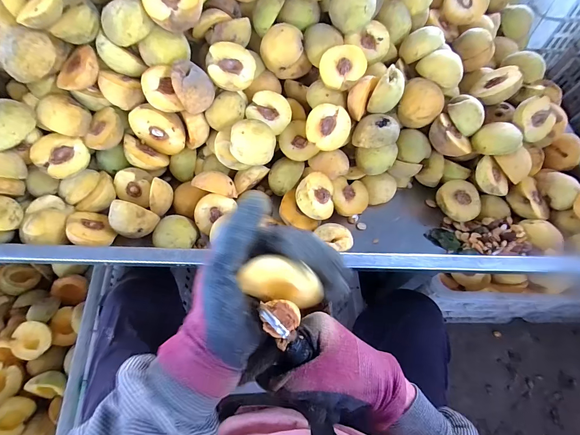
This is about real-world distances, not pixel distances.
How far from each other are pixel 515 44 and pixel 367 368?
632mm

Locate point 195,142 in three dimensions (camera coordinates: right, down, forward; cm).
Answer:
(-13.9, -11.1, 44.7)

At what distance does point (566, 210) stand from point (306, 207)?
418 millimetres

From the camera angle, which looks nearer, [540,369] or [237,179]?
[237,179]

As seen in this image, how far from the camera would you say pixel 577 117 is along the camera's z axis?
2.098ft

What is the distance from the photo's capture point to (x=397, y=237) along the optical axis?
1.607 ft

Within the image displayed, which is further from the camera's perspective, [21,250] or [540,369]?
[540,369]

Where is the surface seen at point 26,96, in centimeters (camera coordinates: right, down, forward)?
(-37.3, -17.1, 42.8)

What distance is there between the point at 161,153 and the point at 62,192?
14.8 centimetres

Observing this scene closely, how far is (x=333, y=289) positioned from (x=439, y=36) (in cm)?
43.6

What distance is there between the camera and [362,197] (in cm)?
48.2

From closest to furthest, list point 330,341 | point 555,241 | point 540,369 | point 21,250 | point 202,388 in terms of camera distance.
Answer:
point 202,388 < point 330,341 < point 21,250 < point 555,241 < point 540,369

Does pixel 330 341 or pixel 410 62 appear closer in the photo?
pixel 330 341

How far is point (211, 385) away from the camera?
0.232 metres

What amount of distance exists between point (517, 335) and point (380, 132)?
74.7cm

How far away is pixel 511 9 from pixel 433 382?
0.656m

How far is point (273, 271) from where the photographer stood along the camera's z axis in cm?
22.6

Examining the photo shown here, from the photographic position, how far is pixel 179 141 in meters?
0.450

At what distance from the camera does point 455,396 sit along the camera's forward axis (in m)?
0.722

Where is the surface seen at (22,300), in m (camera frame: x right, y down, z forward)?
(-0.551, 0.170, 0.623)

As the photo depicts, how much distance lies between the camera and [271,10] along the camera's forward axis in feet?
1.397

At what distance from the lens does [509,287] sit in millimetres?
599

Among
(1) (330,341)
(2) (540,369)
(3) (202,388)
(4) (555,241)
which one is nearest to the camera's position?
(3) (202,388)
